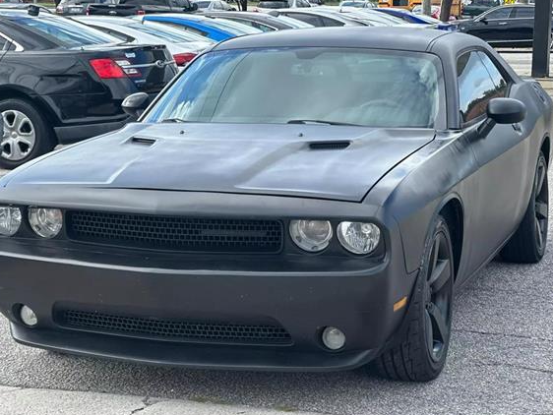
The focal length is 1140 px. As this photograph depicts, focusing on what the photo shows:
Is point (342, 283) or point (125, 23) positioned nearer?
point (342, 283)

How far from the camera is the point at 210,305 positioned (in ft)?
14.1

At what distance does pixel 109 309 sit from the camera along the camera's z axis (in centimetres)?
447

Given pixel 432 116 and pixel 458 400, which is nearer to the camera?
pixel 458 400

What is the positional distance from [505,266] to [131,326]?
126 inches

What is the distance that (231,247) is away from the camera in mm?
4374

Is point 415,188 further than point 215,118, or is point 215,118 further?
point 215,118

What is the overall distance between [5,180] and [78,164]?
32cm

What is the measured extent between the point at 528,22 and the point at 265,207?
103 ft

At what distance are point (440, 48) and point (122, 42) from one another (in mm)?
6259

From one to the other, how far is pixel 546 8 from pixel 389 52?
15.4 meters

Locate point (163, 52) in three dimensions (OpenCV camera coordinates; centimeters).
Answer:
(-117, -160, 1180)

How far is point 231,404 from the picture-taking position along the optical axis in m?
4.57

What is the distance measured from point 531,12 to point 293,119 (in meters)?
30.7

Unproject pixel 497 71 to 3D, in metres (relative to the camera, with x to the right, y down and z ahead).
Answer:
(1.34, -0.83, 6.93)

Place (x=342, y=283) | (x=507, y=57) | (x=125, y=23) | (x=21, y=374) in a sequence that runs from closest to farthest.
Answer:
(x=342, y=283)
(x=21, y=374)
(x=125, y=23)
(x=507, y=57)

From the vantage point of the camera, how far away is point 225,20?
19.0 metres

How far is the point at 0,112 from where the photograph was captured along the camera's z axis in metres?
10.2

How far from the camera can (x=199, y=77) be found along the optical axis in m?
6.19

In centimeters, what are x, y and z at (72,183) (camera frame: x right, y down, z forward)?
(-84, -10, 466)

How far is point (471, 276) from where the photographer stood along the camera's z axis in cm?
565

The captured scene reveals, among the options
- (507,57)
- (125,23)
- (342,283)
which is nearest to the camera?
(342,283)

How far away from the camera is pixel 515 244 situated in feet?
23.0
